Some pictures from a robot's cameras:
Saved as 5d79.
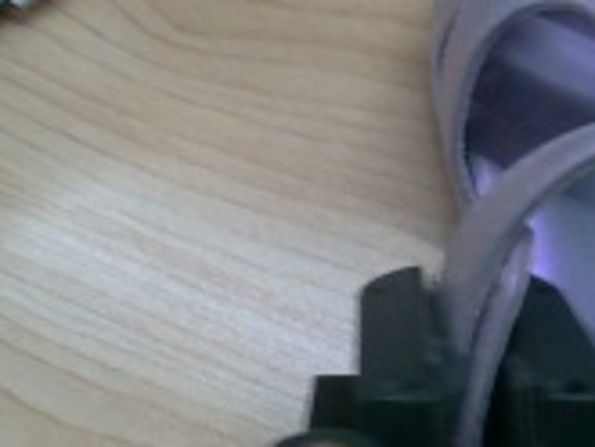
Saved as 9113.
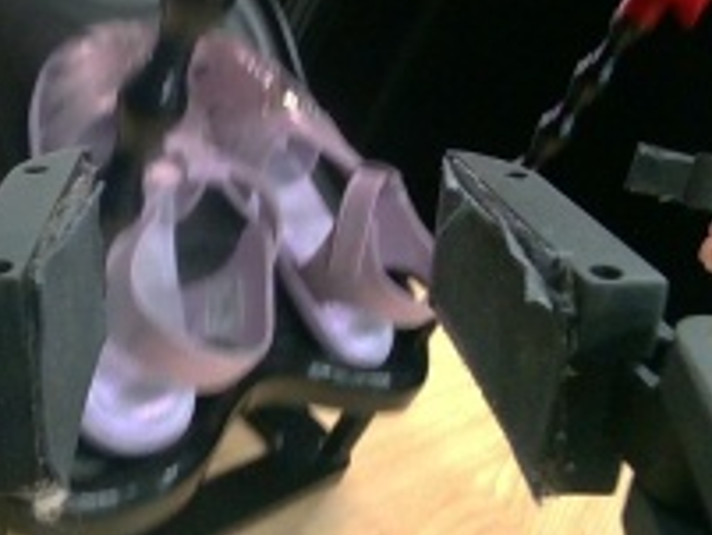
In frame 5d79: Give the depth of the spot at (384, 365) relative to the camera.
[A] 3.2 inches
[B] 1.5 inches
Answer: A
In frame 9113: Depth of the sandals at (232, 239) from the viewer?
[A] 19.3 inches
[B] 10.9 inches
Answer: B
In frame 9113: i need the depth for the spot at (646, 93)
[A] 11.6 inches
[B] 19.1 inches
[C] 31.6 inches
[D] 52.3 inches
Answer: D
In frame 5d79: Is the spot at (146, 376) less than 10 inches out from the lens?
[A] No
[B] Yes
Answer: B
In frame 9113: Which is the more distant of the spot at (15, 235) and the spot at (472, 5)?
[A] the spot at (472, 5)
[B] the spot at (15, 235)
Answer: A
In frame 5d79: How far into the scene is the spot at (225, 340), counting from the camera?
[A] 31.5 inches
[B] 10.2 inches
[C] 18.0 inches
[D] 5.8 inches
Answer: D
